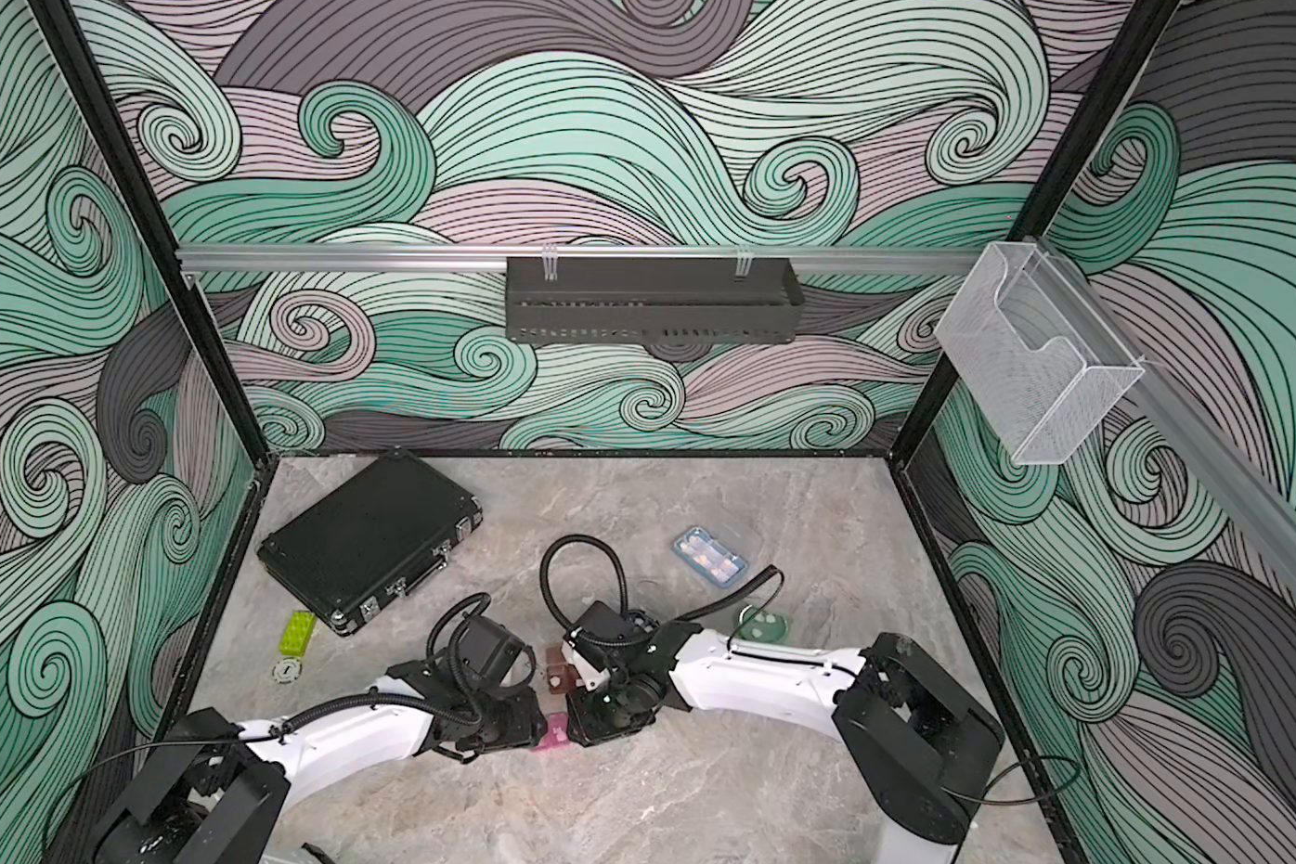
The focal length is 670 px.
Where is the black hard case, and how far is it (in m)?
(351, 552), 1.023 m
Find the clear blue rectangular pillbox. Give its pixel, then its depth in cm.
(717, 560), 107.9 cm
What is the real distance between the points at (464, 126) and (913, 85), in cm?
55.6
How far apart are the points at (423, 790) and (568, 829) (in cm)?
18.9
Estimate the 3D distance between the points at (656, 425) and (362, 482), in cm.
53.4
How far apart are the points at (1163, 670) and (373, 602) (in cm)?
97.2
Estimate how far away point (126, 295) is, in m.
0.902
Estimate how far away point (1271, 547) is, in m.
0.606
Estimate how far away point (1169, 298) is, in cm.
74.3
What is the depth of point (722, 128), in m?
0.854
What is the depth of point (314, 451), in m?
1.277
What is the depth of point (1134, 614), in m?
0.794
